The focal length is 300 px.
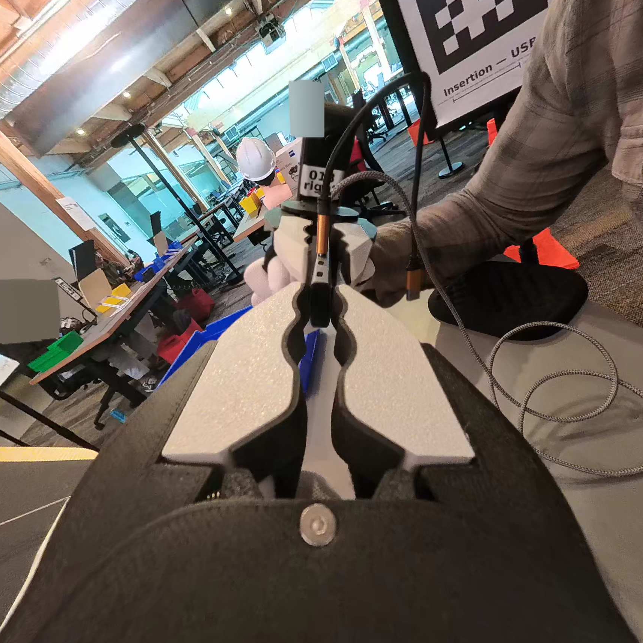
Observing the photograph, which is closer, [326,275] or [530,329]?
[326,275]

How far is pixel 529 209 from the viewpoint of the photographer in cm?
37.7

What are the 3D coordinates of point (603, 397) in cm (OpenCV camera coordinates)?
(25.7, 6.9, 27.9)

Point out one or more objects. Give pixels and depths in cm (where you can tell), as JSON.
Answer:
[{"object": "slim grey hub", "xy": [321, 272], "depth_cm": 13.8}, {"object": "grey table", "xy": [584, 500], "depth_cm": 23.7}, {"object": "orange usb-c plug", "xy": [322, 233], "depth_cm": 14.8}, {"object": "black cable", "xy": [381, 98]}]

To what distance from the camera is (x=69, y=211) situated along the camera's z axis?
3708 mm

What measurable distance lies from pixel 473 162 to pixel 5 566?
3.40m

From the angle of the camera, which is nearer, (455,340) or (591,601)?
(591,601)

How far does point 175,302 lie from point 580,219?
148.57 inches

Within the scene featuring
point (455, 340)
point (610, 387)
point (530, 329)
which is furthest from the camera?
point (455, 340)

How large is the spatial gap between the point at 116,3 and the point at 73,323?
286.0cm

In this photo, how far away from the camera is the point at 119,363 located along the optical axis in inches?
99.53

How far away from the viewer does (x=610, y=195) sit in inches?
60.85

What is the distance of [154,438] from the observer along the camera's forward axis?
0.07 meters

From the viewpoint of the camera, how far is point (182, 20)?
10.237ft

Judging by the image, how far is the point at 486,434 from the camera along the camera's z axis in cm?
6.8

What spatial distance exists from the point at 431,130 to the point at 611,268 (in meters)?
1.19

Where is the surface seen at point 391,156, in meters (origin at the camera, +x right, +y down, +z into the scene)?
(1.084, -2.582, 4.640)

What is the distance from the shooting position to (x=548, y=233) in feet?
4.76
